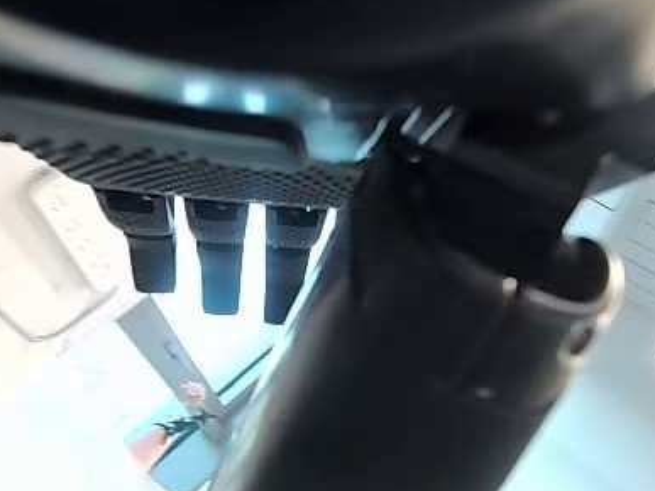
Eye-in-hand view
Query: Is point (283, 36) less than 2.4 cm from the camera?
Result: no
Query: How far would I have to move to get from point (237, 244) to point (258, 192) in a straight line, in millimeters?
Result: 72 mm
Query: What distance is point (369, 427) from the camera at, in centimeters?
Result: 5.4 cm
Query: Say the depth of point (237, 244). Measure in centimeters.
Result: 15.1 cm
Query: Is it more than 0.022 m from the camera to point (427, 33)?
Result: yes
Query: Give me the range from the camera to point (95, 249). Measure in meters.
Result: 0.826 m
